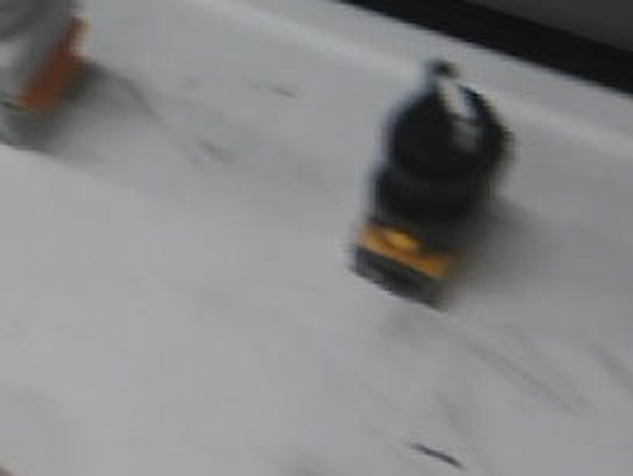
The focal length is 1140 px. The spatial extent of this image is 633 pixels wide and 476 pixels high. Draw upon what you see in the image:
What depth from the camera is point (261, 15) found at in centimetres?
36.8

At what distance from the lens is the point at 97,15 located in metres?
0.370

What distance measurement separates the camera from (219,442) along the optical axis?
0.301 meters

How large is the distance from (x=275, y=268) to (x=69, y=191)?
0.221 ft

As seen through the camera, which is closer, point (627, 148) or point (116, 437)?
point (116, 437)

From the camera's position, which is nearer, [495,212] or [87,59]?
[495,212]

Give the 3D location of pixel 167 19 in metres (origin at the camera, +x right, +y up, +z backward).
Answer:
(-0.048, 0.069, -0.369)

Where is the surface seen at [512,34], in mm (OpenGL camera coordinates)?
(58, 61, -363)

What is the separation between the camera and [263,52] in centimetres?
36.2

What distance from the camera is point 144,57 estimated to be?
1.188 feet

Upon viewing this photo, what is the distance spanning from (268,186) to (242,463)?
0.085 meters

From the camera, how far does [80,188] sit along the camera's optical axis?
0.339 metres

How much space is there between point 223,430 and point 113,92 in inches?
4.59

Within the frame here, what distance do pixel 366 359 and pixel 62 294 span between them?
0.088 metres

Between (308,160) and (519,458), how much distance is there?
106mm

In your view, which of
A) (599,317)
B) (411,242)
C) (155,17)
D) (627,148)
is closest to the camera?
(411,242)

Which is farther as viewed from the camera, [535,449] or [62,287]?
[62,287]

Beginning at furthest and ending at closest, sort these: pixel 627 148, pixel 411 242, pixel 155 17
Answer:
1. pixel 155 17
2. pixel 627 148
3. pixel 411 242

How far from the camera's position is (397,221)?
29.1cm

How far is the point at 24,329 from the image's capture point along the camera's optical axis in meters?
0.316

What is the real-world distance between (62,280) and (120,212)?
27 millimetres

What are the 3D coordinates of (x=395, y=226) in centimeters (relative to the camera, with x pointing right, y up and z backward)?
(2.0, 0.3, -29.4)

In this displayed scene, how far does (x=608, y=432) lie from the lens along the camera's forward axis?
0.302m
